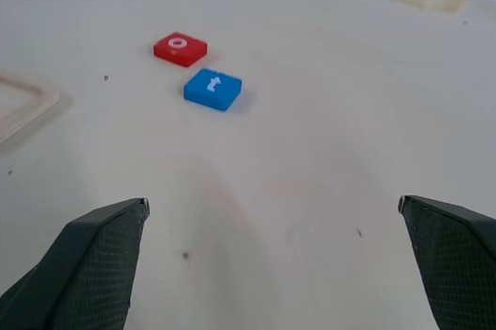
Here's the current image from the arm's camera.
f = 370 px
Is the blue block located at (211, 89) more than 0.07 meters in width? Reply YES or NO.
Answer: NO
